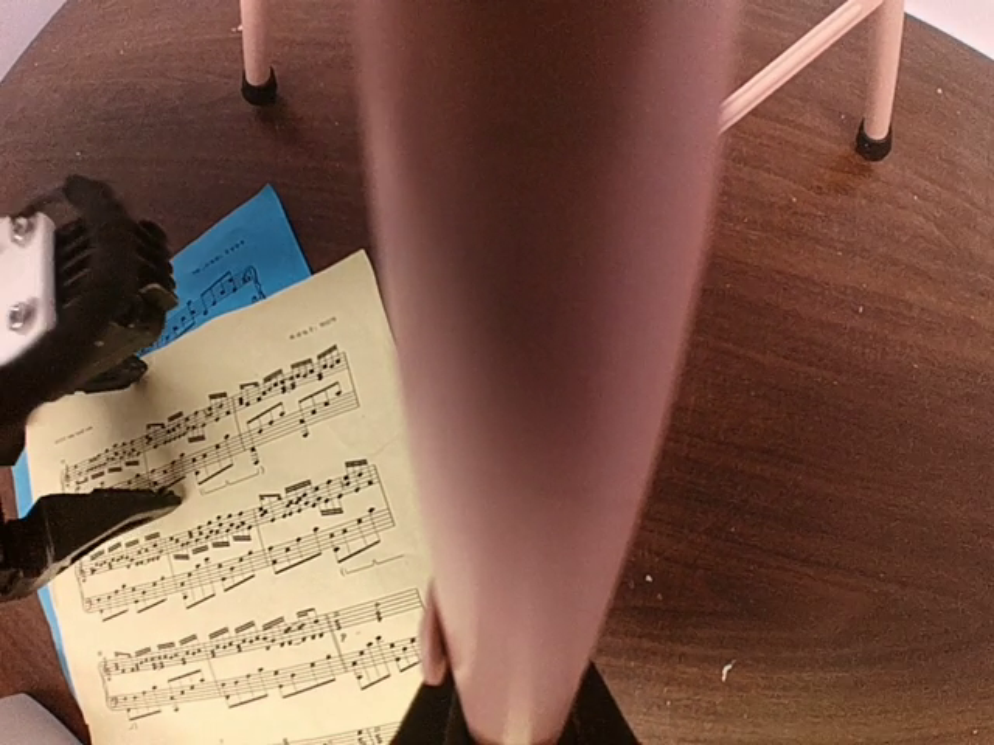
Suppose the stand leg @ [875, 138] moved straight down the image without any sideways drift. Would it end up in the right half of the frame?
Yes

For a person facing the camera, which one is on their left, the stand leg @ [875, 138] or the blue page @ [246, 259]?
The stand leg

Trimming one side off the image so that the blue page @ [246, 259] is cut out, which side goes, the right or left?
Left

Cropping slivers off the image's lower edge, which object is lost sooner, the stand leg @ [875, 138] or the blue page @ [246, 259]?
The blue page

